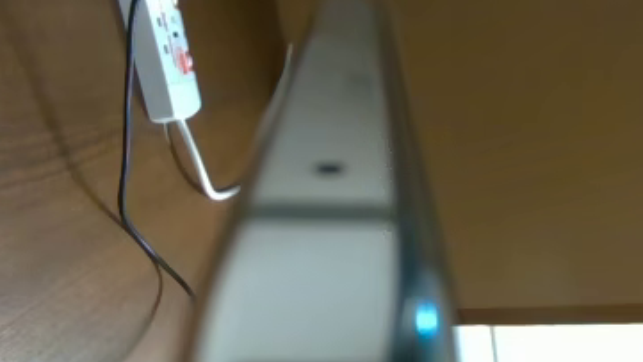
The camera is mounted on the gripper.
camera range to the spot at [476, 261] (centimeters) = 89
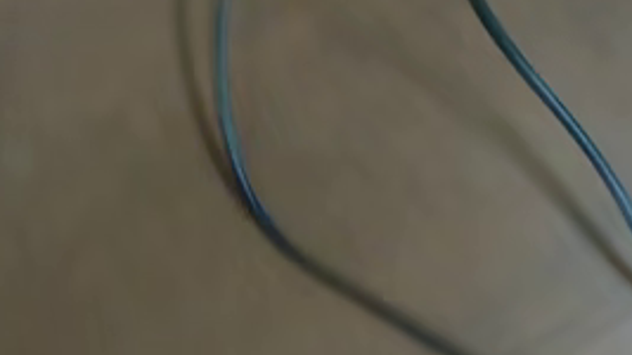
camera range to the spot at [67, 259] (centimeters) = 33
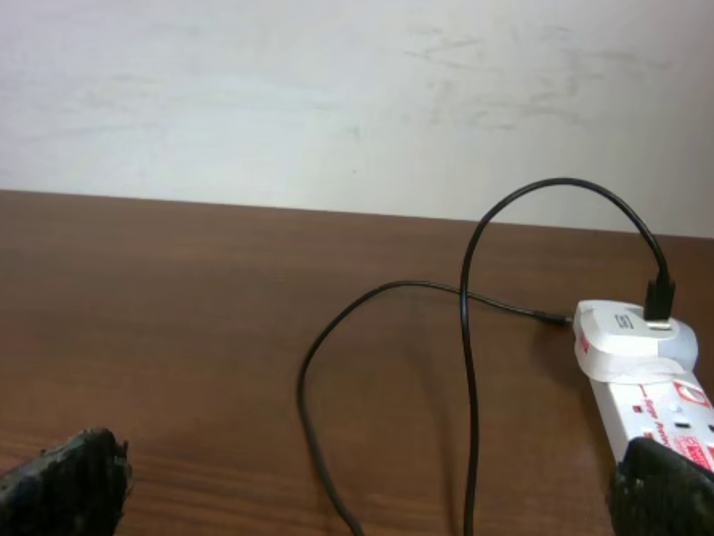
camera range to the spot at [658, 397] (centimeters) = 32
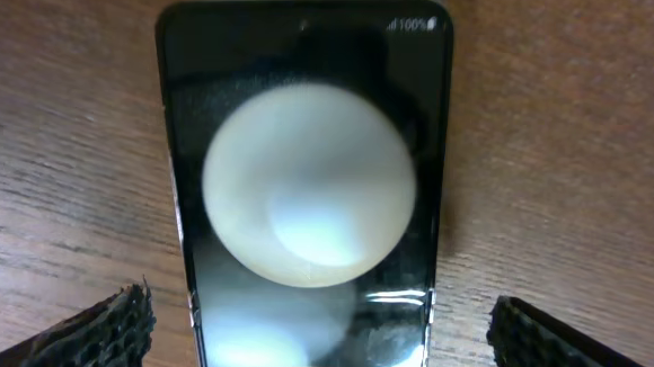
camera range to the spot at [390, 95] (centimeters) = 9
